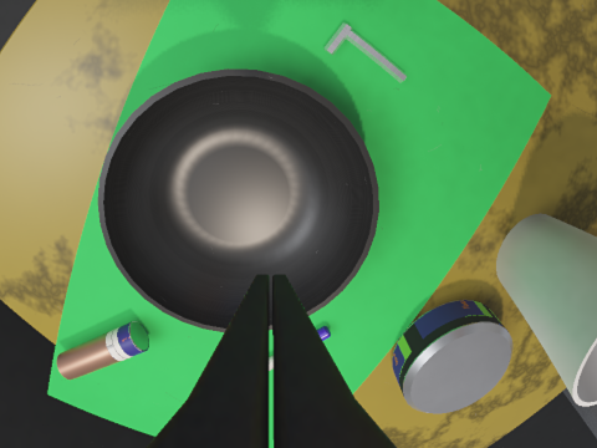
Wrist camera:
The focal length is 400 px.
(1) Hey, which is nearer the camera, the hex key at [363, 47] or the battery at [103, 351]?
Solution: the hex key
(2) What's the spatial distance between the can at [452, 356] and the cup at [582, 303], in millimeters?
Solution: 95 millimeters
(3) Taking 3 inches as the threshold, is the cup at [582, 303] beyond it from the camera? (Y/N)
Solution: Y
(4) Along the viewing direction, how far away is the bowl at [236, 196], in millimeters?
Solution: 206 millimeters
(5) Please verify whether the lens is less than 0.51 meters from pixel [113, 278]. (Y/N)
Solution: Y
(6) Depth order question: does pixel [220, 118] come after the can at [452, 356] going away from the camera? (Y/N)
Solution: N
